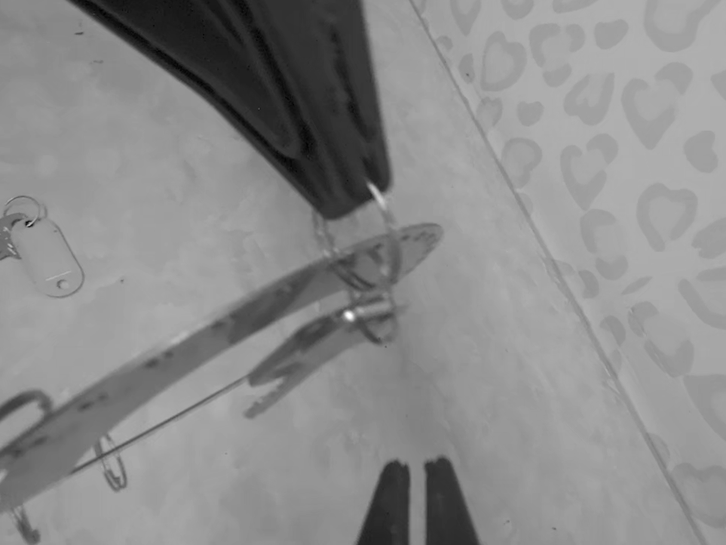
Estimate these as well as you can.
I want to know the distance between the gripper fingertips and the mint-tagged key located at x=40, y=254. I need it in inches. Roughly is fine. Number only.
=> 11
